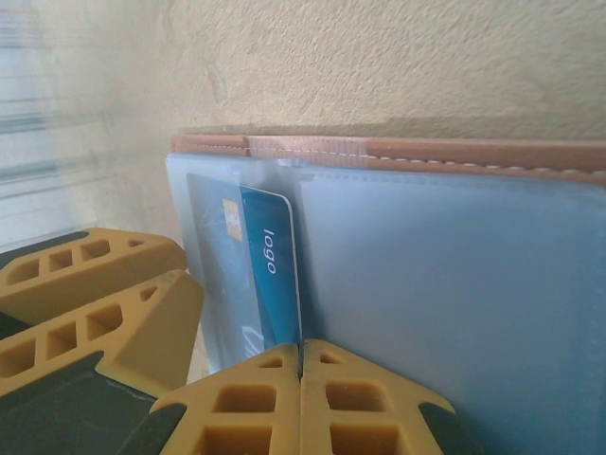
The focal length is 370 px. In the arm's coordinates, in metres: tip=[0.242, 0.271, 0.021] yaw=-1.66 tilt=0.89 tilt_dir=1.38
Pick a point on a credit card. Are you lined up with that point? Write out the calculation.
Credit card: at (270, 276)
Where the gripper would land if lowered vertically: (335, 341)
Gap right in the image ≈ -0.014 m
Gap up in the image ≈ 0.018 m
Image right, in the arm's axes = (cos(yaw), sin(yaw)) = (cos(-1.66), sin(-1.66)) = (-0.089, -0.996)
Image up, in the arm's axes = (-sin(yaw), cos(yaw)) = (0.996, -0.089)
Move = gap right × image right + gap up × image up = -0.014 × (-0.089, -0.996) + 0.018 × (0.996, -0.089) = (0.019, 0.012) m
Target = tip + move = (0.242, 0.271) + (0.019, 0.012) = (0.261, 0.283) m
Length of the move = √(0.019² + 0.012²) = 0.022 m
Lined up (within 0.02 m)? 0.022 ≥ 0.02, so no
